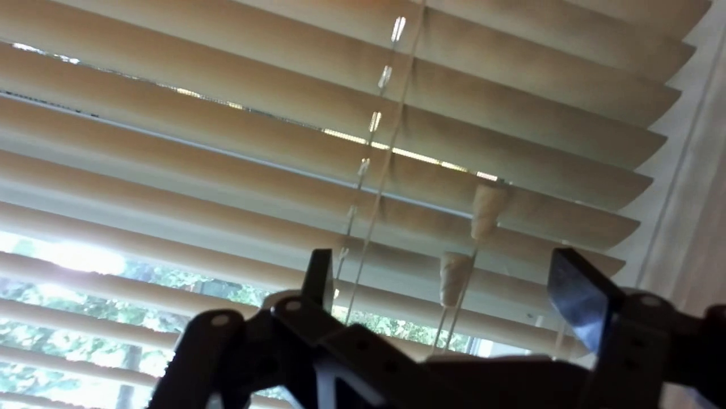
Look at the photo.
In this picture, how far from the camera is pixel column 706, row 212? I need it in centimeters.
around 18.1 centimeters
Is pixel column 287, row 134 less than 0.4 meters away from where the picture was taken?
yes
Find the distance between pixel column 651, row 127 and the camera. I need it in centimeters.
around 18.2 centimeters
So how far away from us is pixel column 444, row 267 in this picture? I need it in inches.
around 7.5 inches
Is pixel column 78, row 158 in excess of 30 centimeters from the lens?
no
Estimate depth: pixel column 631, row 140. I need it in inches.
around 7.2 inches
